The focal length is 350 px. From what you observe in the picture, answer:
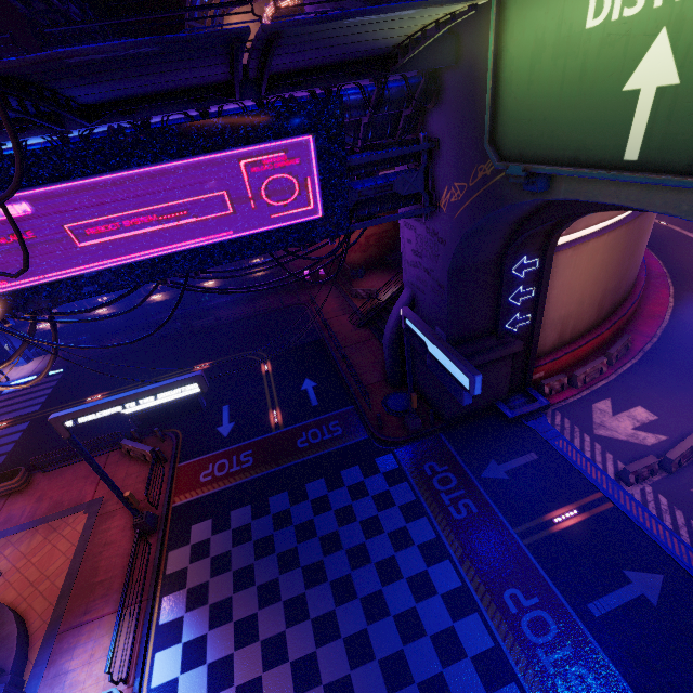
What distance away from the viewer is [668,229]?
35.2 m

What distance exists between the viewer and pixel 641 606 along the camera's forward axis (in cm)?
1118

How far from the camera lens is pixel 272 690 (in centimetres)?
1092

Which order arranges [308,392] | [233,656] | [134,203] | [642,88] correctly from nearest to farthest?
1. [642,88]
2. [134,203]
3. [233,656]
4. [308,392]

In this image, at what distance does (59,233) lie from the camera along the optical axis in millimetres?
9836

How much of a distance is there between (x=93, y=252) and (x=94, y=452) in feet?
50.1

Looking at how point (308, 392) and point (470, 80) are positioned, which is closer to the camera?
point (470, 80)

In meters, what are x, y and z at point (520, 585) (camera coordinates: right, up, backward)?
(6.11, -8.39, -12.18)

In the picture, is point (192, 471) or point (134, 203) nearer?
point (134, 203)

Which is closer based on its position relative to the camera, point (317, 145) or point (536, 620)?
point (317, 145)

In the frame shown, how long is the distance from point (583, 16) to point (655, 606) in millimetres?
16088

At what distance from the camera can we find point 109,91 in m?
7.79

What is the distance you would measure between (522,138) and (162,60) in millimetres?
7625

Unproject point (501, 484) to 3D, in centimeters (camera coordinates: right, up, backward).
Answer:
(689, -613, -1538)

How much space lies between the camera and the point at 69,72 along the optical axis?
19.4 ft

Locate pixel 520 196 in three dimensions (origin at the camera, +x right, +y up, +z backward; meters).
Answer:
(4.75, 4.10, -9.47)

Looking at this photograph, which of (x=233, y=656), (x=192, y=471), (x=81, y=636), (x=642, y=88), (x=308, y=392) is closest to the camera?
(x=642, y=88)

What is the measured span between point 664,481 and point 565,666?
8.73 m

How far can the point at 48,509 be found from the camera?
17.9m

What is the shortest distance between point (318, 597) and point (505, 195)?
592 inches

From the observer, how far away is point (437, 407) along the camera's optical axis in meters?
18.7

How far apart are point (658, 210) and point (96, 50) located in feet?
31.4

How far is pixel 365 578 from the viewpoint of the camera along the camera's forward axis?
516 inches
